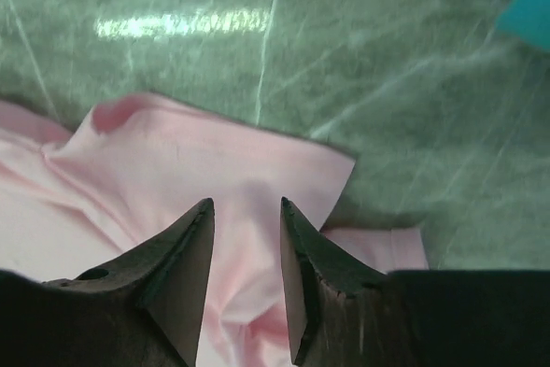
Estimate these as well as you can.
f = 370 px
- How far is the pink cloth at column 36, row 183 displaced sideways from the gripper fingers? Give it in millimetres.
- Left 125 mm
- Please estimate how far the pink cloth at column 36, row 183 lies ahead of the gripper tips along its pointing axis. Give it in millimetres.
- 45 mm
